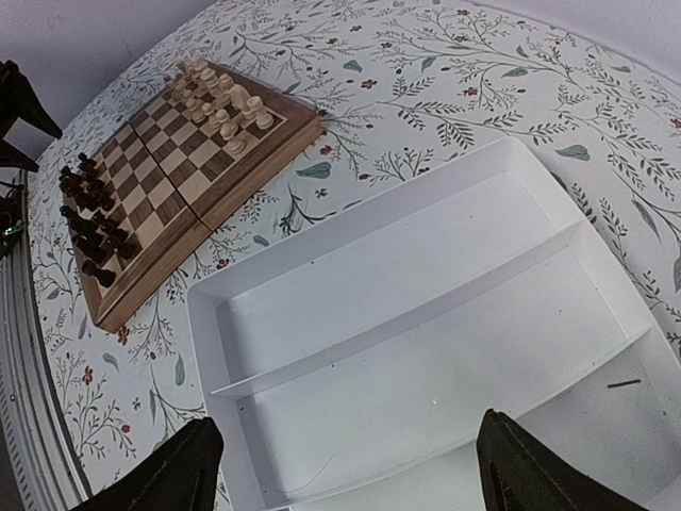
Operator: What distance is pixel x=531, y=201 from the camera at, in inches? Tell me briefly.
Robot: In camera coordinates, pixel x=531, y=201 has a depth of 9.5 in.
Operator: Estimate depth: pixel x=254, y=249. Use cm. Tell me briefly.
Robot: Looking through the camera, pixel x=254, y=249 is about 29.1 cm away.
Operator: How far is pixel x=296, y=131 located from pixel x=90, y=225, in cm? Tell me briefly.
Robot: The distance of pixel x=296, y=131 from pixel x=90, y=225 is about 23.8 cm.
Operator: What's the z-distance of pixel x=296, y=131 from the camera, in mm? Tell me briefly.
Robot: In camera coordinates, pixel x=296, y=131 has a depth of 312 mm.
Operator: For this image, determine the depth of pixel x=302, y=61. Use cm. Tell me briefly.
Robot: Looking through the camera, pixel x=302, y=61 is about 41.4 cm away.
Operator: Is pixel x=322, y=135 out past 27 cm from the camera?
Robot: Yes
